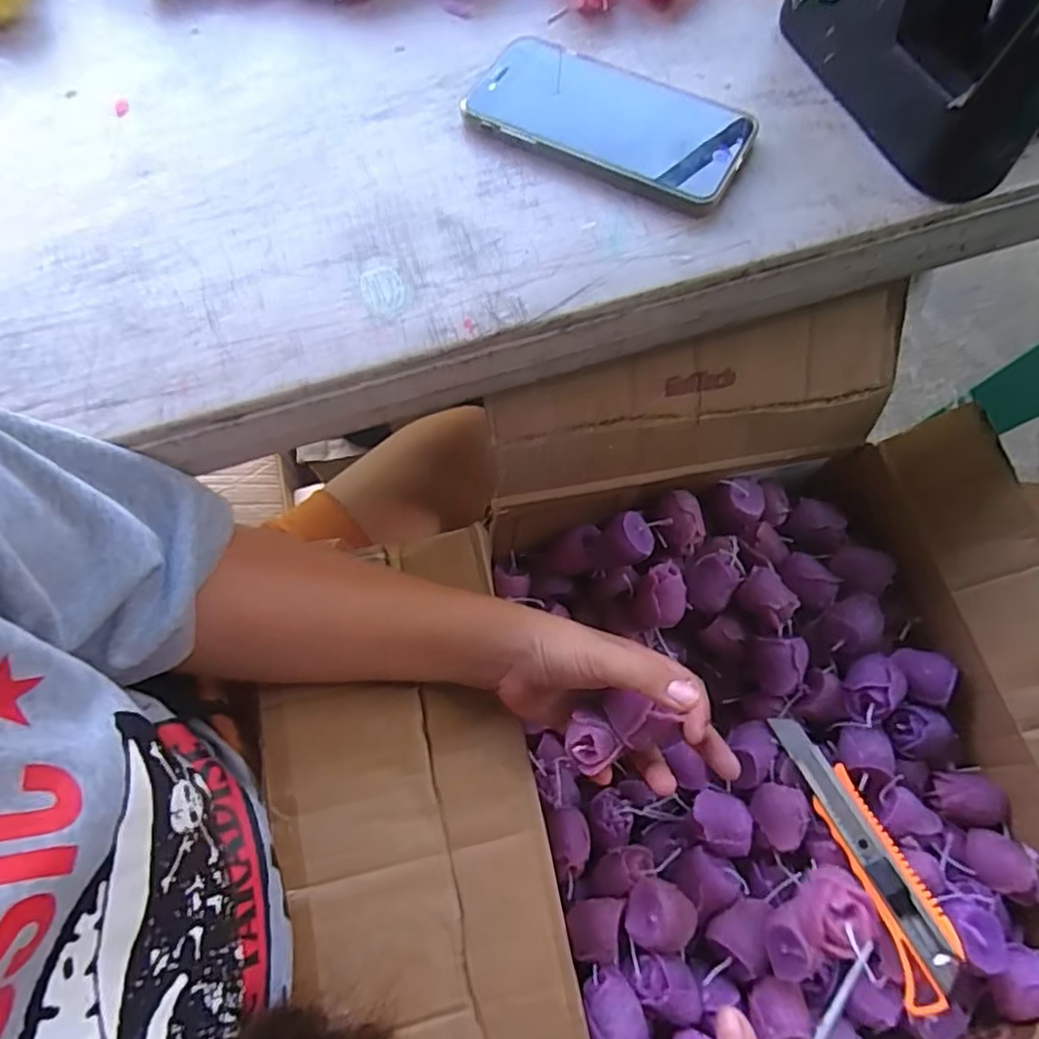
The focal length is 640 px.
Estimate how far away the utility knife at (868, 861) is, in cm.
40.9
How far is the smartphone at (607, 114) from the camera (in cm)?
37.2
